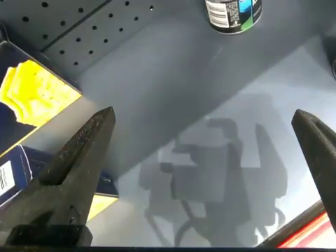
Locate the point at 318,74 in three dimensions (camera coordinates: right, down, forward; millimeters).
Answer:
(142, -49, 203)

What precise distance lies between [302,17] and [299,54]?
0.050 metres

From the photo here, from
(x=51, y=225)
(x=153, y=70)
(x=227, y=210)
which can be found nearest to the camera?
(x=51, y=225)

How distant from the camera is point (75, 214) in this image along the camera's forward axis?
0.085 meters

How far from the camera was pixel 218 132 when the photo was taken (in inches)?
8.27

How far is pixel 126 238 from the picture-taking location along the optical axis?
7.76 inches

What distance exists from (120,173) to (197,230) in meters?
0.089

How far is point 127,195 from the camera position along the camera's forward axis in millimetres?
211

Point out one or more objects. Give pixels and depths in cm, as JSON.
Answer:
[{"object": "dark blue box", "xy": [10, 105], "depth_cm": 24.5}]

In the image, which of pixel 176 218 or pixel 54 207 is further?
pixel 176 218

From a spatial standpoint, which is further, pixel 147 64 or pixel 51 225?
pixel 147 64

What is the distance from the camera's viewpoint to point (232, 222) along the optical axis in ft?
0.584

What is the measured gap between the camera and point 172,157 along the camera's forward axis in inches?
8.40

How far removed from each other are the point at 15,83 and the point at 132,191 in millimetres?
154

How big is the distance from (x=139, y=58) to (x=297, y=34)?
0.173 m

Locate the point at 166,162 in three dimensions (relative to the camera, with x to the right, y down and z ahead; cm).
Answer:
(-0.1, 3.4, 21.3)

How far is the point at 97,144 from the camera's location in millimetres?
106

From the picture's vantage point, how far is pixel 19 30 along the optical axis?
227 millimetres
